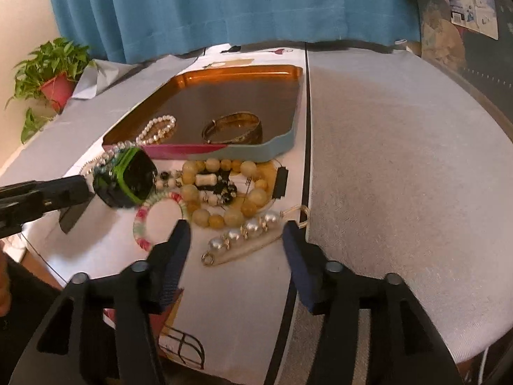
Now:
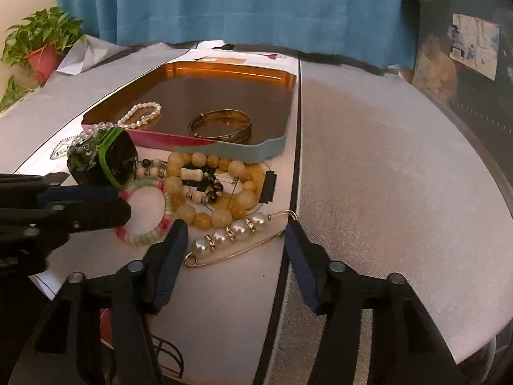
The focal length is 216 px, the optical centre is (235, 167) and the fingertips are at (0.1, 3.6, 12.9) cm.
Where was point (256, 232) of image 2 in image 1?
[269, 229]
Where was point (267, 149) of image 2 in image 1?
[276, 146]
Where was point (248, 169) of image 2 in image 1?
[259, 168]
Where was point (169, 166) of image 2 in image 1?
[184, 175]
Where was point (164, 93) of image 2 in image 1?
[177, 105]
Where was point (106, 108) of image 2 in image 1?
[124, 127]
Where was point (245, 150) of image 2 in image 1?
[255, 150]
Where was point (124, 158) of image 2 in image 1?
[145, 172]
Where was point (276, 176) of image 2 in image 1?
[287, 172]
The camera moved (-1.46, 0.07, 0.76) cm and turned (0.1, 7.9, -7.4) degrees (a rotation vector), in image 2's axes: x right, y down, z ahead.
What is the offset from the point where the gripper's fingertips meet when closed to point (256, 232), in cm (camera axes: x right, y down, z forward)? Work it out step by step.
Same point in image 1: (269, 229)
Lens distortion: small
Without the rotation = (269, 229) rotated by (-0.1, -7.9, 7.4) degrees = (231, 231)
Disparity in x = 231 - 256 = -25 px
Pixels from centre = 231 - 235 = -4 px
Depth = (focal length · move right - pixels from centre · move ahead) / disparity = (216 · (-1.46) - (-4) · 0.76) / (-25) = (-315.36 - (-3.04)) / (-25) = -312.32 / (-25) = 12.5 cm
Right of the camera ≈ 1.3 cm
Down from the camera ≈ 3.9 cm
Offset = (right, down, depth) - fingertips = (1.3, 3.9, 12.5) - (0.1, 3.6, 12.9) = (1.2, 0.3, -0.4) cm
Between the fingers? yes
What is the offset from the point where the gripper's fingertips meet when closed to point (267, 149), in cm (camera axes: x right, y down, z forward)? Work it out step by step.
Same point in image 1: (276, 146)
Lens distortion: small
Without the rotation = (276, 146) rotated by (-0.1, -7.9, 7.4) degrees = (248, 150)
Disparity in x = 248 - 267 = -19 px
Pixels from centre = 248 - 235 = 13 px
Depth = (focal length · move right - pixels from centre · move ahead) / disparity = (216 · (-1.46) - 13 · 0.76) / (-19) = (-315.36 - 9.88) / (-19) = -325.24 / (-19) = 17.1 cm
Right of the camera = (x - centre x) · depth / focal length = (267 - 235) · 17.1 / 216 = 2.5 cm
Down from the camera = (y - centre y) · depth / focal length = (149 - 167) · 17.1 / 216 = -1.4 cm
Offset = (right, down, depth) - fingertips = (2.5, -1.4, 17.1) - (0.1, 3.6, 12.9) = (2.4, -5.0, 4.2) cm
Between the fingers? no
